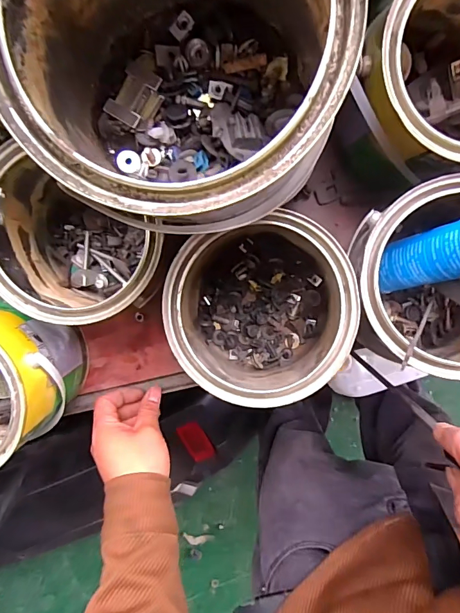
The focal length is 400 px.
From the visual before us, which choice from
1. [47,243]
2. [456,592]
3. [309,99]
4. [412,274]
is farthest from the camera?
[47,243]

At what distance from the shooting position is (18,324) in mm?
409

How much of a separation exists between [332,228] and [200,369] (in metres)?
0.247

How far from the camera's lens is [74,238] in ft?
1.542

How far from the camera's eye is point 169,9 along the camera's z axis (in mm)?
297

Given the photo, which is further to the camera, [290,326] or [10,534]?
[10,534]

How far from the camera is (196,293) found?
48.0 centimetres

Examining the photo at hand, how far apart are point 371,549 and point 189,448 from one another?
1.819 feet

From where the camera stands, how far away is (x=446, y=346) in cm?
43.5

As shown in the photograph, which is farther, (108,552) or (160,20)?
(108,552)

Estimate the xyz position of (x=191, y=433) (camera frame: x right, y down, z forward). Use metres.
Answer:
(-0.088, 0.287, 0.914)

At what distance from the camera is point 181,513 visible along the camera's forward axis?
132.5 cm

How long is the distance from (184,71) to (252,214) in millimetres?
123

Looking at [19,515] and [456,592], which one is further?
[19,515]

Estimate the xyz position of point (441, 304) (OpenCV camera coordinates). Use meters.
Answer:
(0.229, -0.002, 0.438)

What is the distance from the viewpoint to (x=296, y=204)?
18.75 inches

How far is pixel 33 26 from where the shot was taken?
0.697 feet

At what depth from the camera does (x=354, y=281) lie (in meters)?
0.328

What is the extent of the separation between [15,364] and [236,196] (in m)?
0.289

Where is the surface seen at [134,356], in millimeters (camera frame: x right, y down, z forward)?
(-121, 64, 515)

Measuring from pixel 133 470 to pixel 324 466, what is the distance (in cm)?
38.3

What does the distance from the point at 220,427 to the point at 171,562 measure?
1.818ft

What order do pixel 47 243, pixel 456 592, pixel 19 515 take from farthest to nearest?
pixel 19 515 > pixel 47 243 > pixel 456 592
